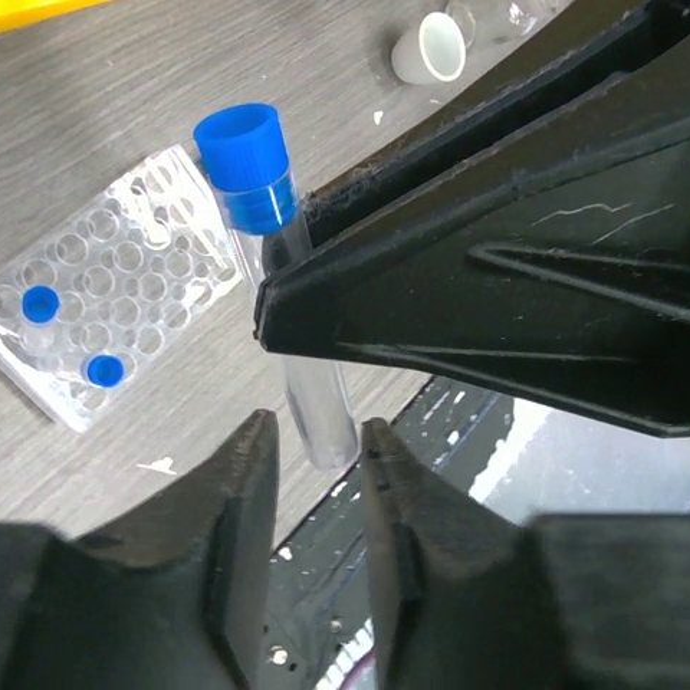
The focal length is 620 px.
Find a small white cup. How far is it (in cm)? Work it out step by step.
Pixel: (430, 49)
Edges: (393, 52), (463, 44)
Span in pixels = √((463 - 393)² + (52 - 44)²) = 70 px
True span ≈ 5.1 cm
Distance = focal length · true span / span in pixels = 620 · 5.1 / 70 = 45.2 cm
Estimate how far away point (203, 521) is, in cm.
8.2
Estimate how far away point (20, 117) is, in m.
0.29
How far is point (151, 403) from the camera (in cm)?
34.6
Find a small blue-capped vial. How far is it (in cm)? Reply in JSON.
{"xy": [104, 370], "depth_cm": 24.4}
